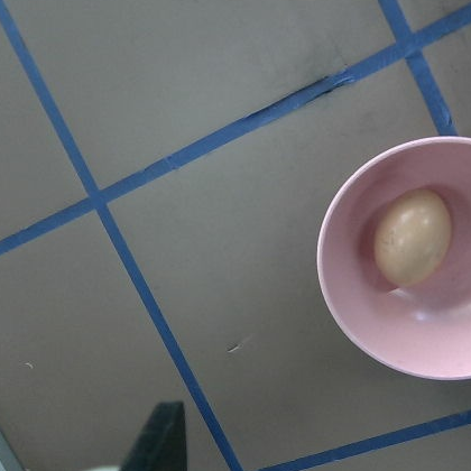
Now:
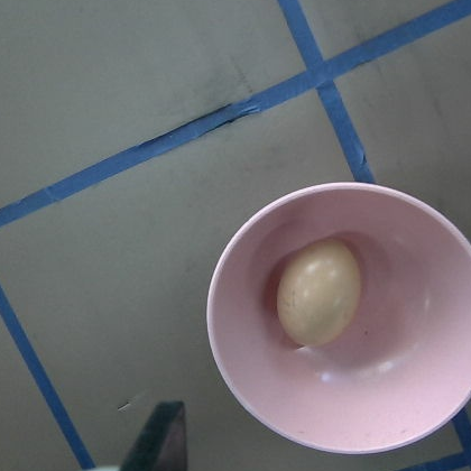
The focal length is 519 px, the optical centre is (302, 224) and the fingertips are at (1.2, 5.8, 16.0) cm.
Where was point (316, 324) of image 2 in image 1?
[410, 268]
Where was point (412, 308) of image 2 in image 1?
out of view
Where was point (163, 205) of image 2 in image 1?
[268, 170]
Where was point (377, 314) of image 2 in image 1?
[464, 260]
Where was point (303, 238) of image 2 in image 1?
[396, 191]
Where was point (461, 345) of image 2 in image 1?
out of view
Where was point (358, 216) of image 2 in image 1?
[447, 170]
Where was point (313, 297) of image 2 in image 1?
[407, 243]
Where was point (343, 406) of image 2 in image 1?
[436, 341]
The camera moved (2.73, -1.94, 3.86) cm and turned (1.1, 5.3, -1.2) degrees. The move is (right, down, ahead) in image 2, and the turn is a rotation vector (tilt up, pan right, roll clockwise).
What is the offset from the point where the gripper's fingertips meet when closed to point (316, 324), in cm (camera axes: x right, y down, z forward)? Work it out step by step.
Same point in image 1: (410, 268)
Lens distortion: small
Without the rotation = (410, 268) rotated by (-1.1, -5.3, 1.2) degrees = (360, 279)
Shift in y = 279 - 324 = -45 px
Pixels from centre = 279 - 224 = 55 px
Depth = (focal length × move down - pixels from centre × move ahead) / shift = (519 × (-1.94) - 55 × 3.86) / (-45) = (-1006.86 - 212.3) / (-45) = -1219.16 / (-45) = 27.1 cm
Right of the camera = (x - centre x) × depth / focal length = (316 - 302) × 27.1 / 519 = 0.7 cm
Down from the camera = (y - centre y) × depth / focal length = (324 - 224) × 27.1 / 519 = 5.2 cm
Offset = (right, down, depth) - fingertips = (0.7, 5.2, 27.1) - (1.2, 5.8, 16.0) = (-0.5, -0.6, 11.1) cm
Between the fingers? no
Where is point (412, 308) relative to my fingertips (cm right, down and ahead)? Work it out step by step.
Same point in image 1: out of view, so can't triangulate
Estimated depth ≈ 28.5 cm
Right of the camera = (x - centre x) × depth / focal length = (412 - 302) × 28.5 / 519 = 6.0 cm
Down from the camera = (y - centre y) × depth / focal length = (308 - 224) × 28.5 / 519 = 4.6 cm
Offset = (right, down, depth) - fingertips = (6.0, 4.6, 28.5) - (1.2, 5.8, 16.0) = (4.8, -1.2, 12.5) cm
Between the fingers? no
